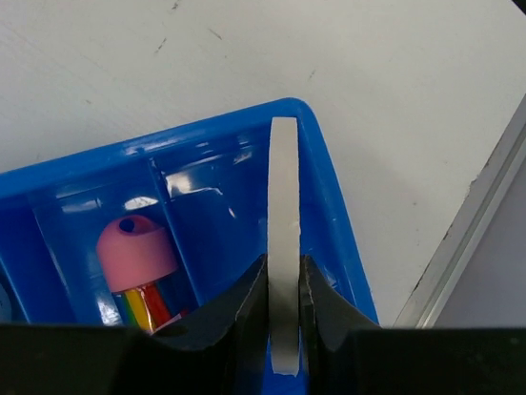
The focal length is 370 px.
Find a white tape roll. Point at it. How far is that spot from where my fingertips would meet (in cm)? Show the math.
Where the fingertips would meet: at (285, 263), depth ≈ 14.9 cm
White tape roll: at (283, 181), depth ≈ 11.6 cm
Forward = object depth − fingertip depth = 11.6 − 14.9 = -3.3 cm
Right of the fingertips ≈ 0.1 cm
Down from the fingertips ≈ -2.9 cm
Distance = √(forward² + right² + down²) = √((-3.3)² + 0.1² + (-2.9)²) = 4.4 cm
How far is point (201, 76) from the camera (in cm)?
26.5
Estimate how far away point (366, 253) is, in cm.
30.9
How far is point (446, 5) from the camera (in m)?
0.317
